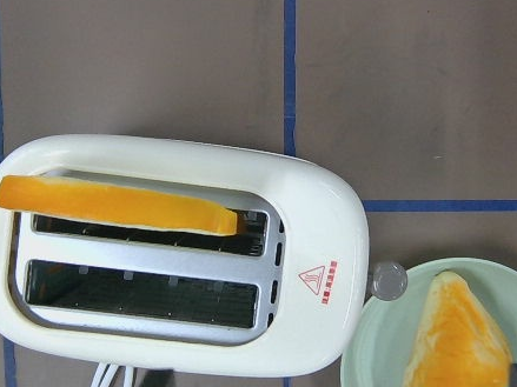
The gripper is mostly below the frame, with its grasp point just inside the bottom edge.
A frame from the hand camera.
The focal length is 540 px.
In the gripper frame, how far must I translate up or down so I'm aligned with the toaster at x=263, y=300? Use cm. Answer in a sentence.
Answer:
The up/down move of the end effector in its own frame that lines it up with the toaster at x=263, y=300 is 2.4 centimeters down.
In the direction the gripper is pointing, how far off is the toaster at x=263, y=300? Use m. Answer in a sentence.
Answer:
The gripper's remaining advance to be level with the toaster at x=263, y=300 is 0.150 meters.
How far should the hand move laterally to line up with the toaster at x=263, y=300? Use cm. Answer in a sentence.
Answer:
Centering the tool tip on the toaster at x=263, y=300 calls for a sideways translation of 3.3 centimeters to the left.
